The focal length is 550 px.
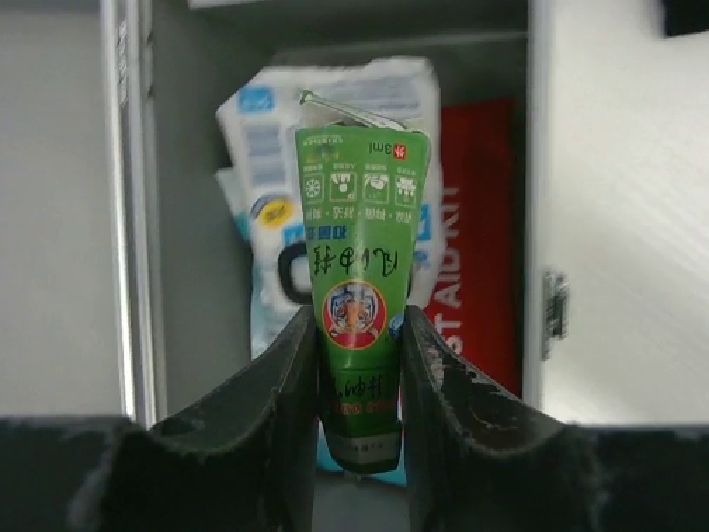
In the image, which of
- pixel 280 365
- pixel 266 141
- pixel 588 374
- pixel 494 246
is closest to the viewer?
pixel 280 365

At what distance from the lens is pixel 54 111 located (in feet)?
0.779

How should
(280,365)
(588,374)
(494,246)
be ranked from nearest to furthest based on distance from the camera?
(280,365) < (494,246) < (588,374)

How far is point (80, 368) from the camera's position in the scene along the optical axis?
9.95 inches

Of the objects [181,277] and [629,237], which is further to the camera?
[629,237]

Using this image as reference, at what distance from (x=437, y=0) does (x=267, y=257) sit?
0.134m

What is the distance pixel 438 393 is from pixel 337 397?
4.4cm

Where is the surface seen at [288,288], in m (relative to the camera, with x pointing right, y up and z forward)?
(-0.031, -0.011, 0.264)

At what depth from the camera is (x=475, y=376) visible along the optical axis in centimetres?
9.4

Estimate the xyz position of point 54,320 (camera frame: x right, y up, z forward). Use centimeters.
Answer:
(-13.6, -2.5, 25.0)

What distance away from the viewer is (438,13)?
9.29 inches

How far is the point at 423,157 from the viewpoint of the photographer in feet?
0.429

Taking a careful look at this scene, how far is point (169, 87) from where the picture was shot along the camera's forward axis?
0.229 metres

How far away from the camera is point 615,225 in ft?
0.894

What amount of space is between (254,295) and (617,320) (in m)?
0.188

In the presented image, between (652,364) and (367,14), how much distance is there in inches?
8.67

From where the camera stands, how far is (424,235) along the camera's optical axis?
0.234m

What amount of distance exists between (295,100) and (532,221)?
11.1cm

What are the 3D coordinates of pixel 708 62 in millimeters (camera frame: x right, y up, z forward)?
(167, 96, 249)

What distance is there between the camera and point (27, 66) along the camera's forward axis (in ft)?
0.773

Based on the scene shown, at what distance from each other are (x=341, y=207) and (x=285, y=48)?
18.5 centimetres

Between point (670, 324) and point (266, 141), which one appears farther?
point (670, 324)
